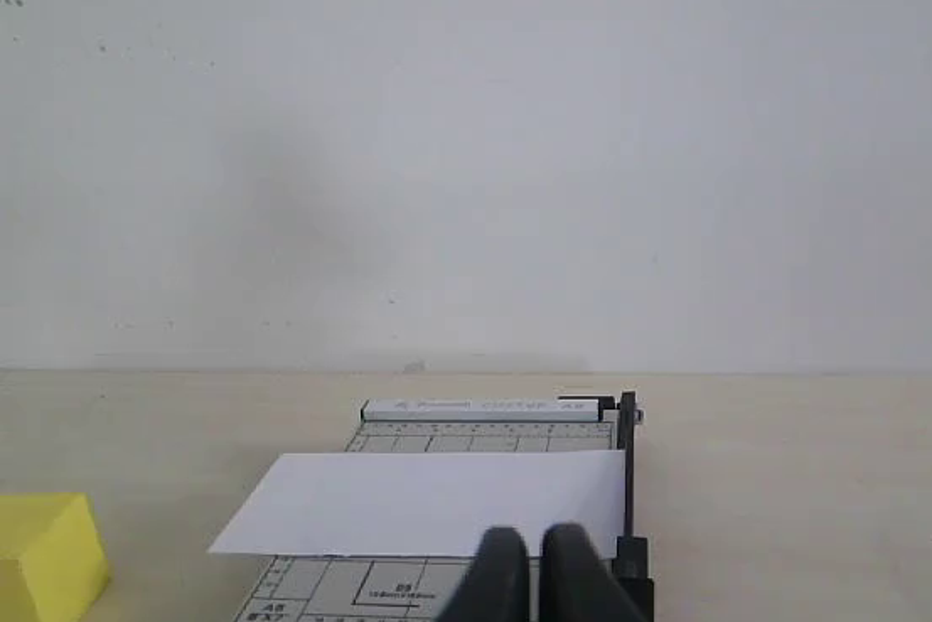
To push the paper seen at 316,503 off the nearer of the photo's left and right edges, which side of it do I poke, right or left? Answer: right
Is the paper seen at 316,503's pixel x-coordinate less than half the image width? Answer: yes
